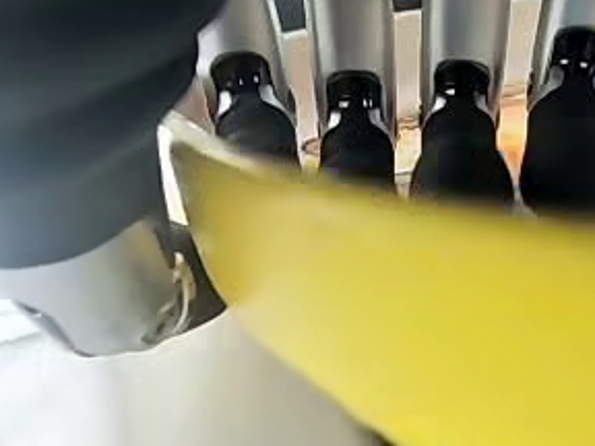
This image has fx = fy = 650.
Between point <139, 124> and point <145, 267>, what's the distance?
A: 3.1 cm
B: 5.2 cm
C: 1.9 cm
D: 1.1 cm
A: 3.1 cm
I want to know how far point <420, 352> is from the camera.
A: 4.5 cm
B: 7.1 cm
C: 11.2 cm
B: 7.1 cm
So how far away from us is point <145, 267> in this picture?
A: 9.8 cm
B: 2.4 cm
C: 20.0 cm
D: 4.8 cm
A: 9.8 cm
